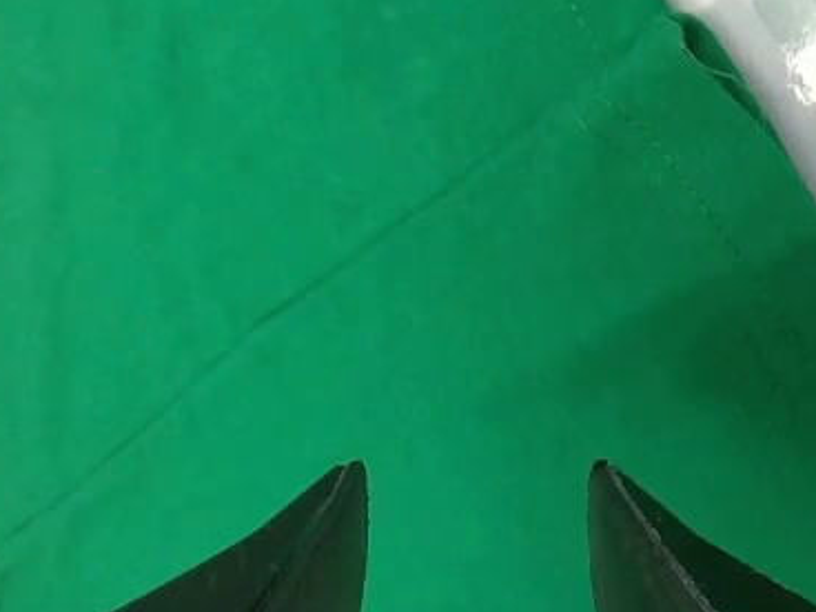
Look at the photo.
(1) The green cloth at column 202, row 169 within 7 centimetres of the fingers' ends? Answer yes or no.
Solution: no
